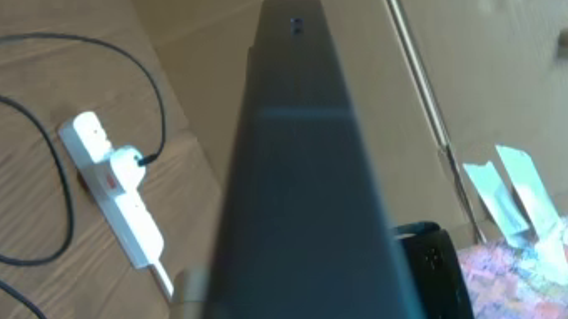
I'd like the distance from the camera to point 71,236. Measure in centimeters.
It's roughly 60.3 centimeters from the lens.

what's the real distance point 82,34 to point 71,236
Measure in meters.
It's about 0.318 meters.

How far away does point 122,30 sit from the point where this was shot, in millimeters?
906 millimeters, roughly.

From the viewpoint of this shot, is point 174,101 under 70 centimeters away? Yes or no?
No

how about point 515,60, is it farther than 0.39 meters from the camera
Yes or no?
Yes

